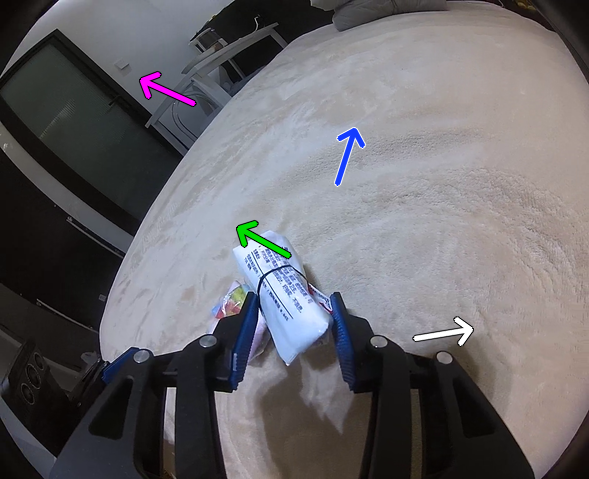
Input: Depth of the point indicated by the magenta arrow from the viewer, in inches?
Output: The point indicated by the magenta arrow sits about 38.3 inches away.
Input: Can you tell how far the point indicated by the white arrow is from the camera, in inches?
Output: About 3.3 inches.
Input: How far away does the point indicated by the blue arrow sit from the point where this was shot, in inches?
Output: Its depth is about 7.8 inches.
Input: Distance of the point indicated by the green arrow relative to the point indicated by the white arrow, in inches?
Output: approx 8.5 inches
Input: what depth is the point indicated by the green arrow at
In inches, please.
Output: Close to 9.0 inches.
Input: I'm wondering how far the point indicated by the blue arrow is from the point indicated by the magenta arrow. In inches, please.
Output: They're about 65.7 inches apart.
